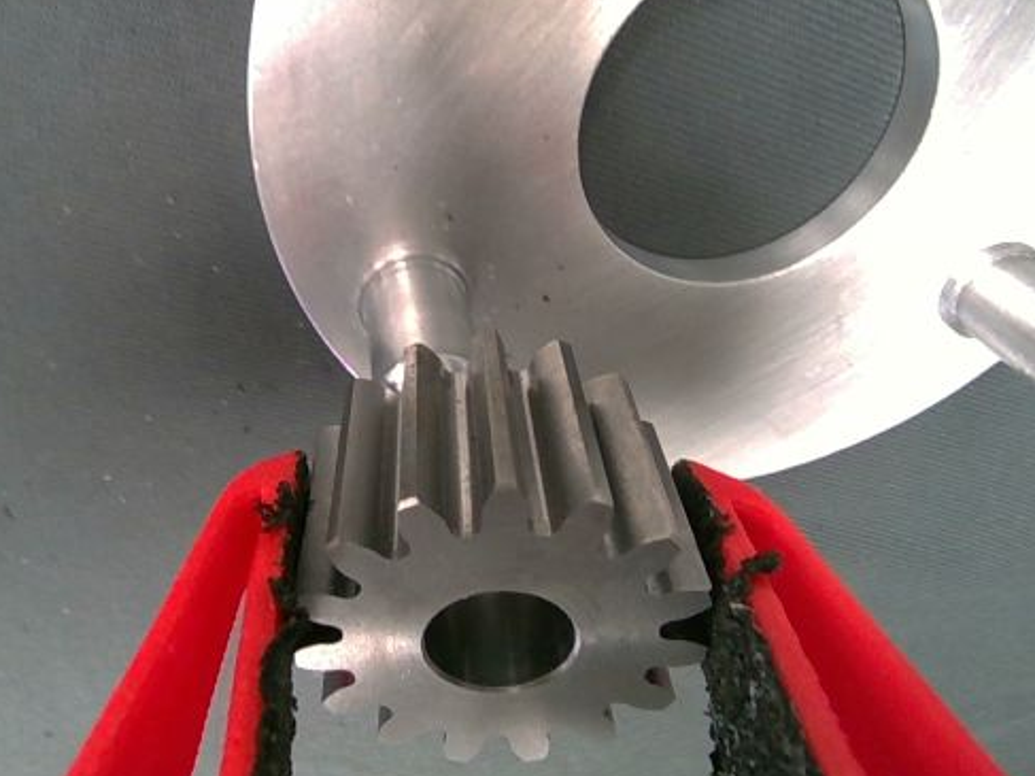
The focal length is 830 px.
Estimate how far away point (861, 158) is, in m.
0.123
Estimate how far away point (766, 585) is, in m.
0.073
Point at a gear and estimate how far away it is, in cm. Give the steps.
Position in the image: (504, 560)
Opposite edges: (305, 543), (698, 553)
Apparent size = √((698 - 305)² + (553 - 543)²) = 393 px
Actual size ≈ 3.8 cm
Distance = focal length × actual size / apparent size = 830 × 3.8 / 393 = 8.0 cm
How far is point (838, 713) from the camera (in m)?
0.064
